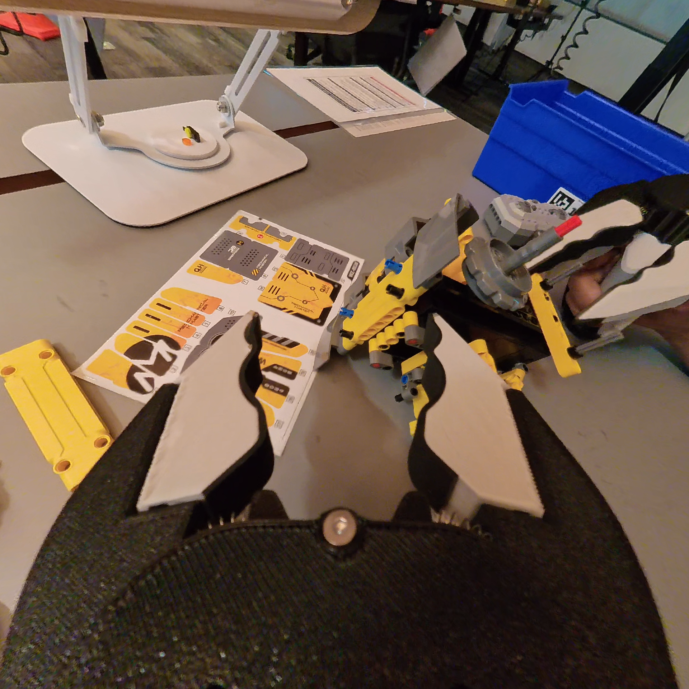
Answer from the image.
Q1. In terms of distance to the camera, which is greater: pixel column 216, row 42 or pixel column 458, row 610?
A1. pixel column 216, row 42

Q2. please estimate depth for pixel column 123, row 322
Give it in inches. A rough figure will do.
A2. 7 inches

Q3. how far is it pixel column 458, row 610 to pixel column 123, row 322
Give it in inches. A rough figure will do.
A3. 9 inches

